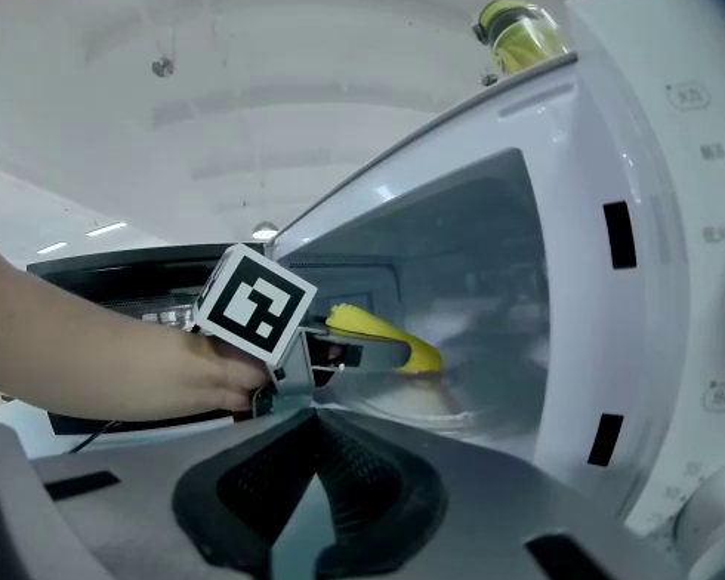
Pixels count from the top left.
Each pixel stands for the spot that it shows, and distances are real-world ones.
| the spot at column 215, row 201 to the spot at column 302, row 304 dist | 17 feet. |
| the spot at column 200, row 172 range from camera | 10 feet. |
| more remote of the spot at column 302, row 304 and the spot at column 215, row 201 | The spot at column 215, row 201. |
| camera depth of the spot at column 258, row 194 | 14 feet. |
| the spot at column 264, row 145 z-depth | 10 feet. |
| sensor-to-spot at column 397, row 119 distance | 10 feet. |
